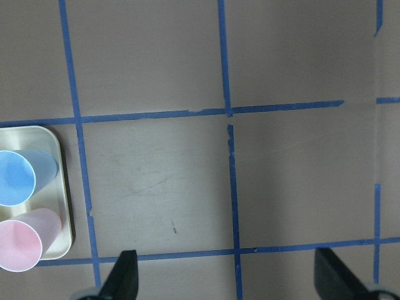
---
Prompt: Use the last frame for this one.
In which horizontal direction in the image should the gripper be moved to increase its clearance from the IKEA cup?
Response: right

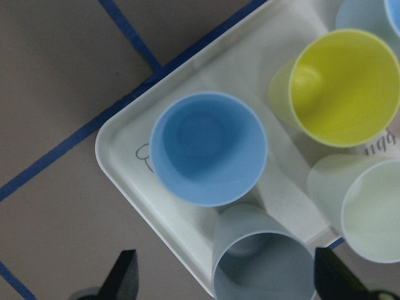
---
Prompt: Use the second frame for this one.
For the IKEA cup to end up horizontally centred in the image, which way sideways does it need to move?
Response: left

